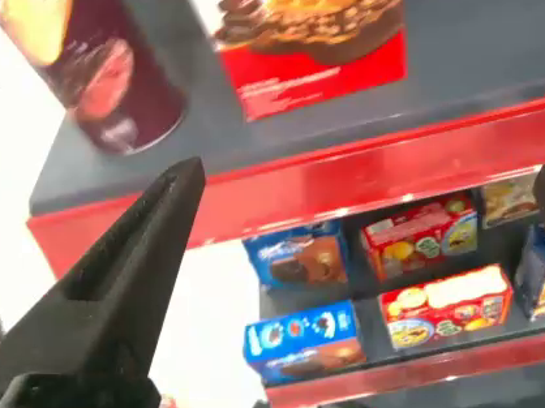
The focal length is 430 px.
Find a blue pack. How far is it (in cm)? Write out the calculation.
Location: (301, 344)
Edges: (246, 359), (358, 331)
Apparent size = sqrt((358 - 246)^2 + (359 - 331)^2) = 115 px
Actual size: about 13.5 cm
Depth = focal length * actual size / apparent size = 430 * 13.5 / 115 = 50.5 cm
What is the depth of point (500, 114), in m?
0.22
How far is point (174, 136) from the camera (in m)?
0.26
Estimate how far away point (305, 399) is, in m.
0.56
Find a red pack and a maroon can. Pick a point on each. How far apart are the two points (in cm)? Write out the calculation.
Red pack: at (408, 241), depth: about 56.2 cm
Maroon can: at (52, 0), depth: about 18.8 cm
Gap in the image plane: about 26.5 cm
Depth gap = 56.2 - 18.8 = 37.4 cm
Distance = sqrt(gap in the image plane^2 + depth gap^2) = sqrt(26.5^2 + 37.4^2) = 45.8 cm
